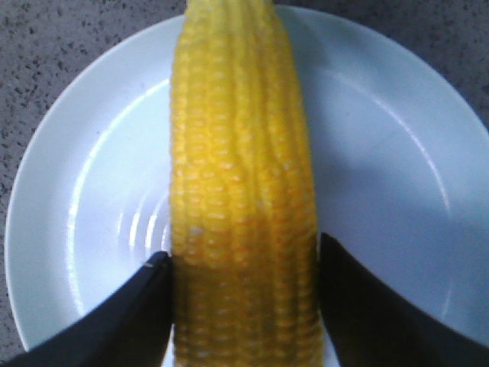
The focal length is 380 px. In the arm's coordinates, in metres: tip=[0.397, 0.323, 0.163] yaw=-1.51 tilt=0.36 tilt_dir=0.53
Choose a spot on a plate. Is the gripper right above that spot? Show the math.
Plate: at (399, 144)
Spot straight below the gripper: (251, 278)
Offset right in the picture ≈ 0.049 m
Offset up in the picture ≈ 0.040 m
Picture right, in the arm's axes = (cos(yaw), sin(yaw)) = (cos(-1.51), sin(-1.51)) = (0.061, -0.998)
Picture up, in the arm's axes = (-sin(yaw), cos(yaw)) = (0.998, 0.061)
Move = offset right × picture right + offset up × picture up = 0.049 × (0.061, -0.998) + 0.040 × (0.998, 0.061) = (0.043, -0.046) m
Target = tip + move = (0.397, 0.323) + (0.043, -0.046) = (0.440, 0.277) m
Distance to move = √(0.043² + (-0.046)²) = 0.063 m
Lined up (within 0.02 m)? 0.063 ≥ 0.02, so no
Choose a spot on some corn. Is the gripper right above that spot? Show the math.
Corn: at (243, 209)
Spot straight below the gripper: (251, 278)
Offset right in the picture ≈ 0.000 m
Offset up in the picture ≈ 0.023 m
Picture right, in the arm's axes = (cos(yaw), sin(yaw)) = (cos(-1.51), sin(-1.51)) = (0.061, -0.998)
Picture up, in the arm's axes = (-sin(yaw), cos(yaw)) = (0.998, 0.061)
Move = offset right × picture right + offset up × picture up = 0.000 × (0.061, -0.998) + 0.023 × (0.998, 0.061) = (0.023, 0.001) m
Target = tip + move = (0.397, 0.323) + (0.023, 0.001) = (0.420, 0.324) m
Distance to move = √(0.023² + 0.001²) = 0.023 m
Lined up (within 0.02 m)? 0.023 ≥ 0.02, so no
